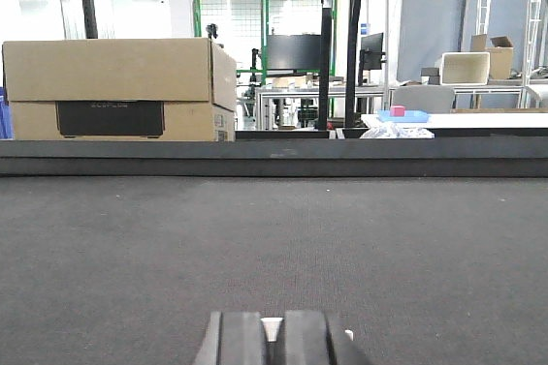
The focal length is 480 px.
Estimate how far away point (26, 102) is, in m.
1.051
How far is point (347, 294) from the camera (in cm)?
50.5
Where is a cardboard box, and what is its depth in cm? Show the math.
Pixel: (100, 89)
Edge pixels: (7, 89), (234, 89)
Size in the image = 234 − 7 = 227 px
Physical size ≈ 49.1 cm
Depth = focal length × physical size ÷ size in the image = 480 × 49.1 ÷ 227 = 103.8 cm
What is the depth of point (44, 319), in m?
0.474
